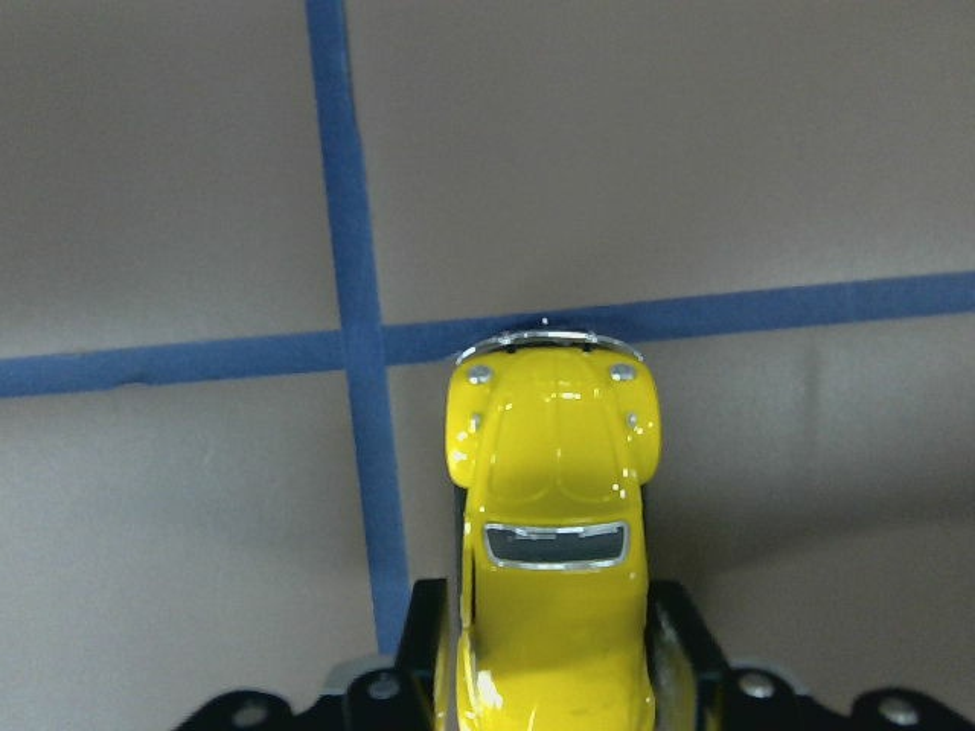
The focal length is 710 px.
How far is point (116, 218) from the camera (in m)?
0.174
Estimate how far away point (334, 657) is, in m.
0.187
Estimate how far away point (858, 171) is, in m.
0.168
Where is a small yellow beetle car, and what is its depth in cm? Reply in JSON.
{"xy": [553, 411], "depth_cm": 14.3}
